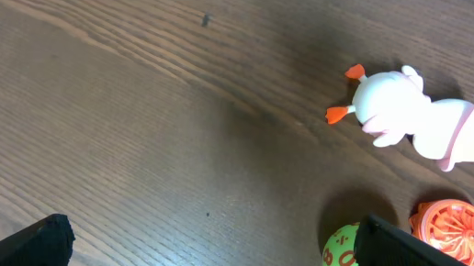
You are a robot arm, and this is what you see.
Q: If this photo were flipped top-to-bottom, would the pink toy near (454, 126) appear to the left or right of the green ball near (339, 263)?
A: right
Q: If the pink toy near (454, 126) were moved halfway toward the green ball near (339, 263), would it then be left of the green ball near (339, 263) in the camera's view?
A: no
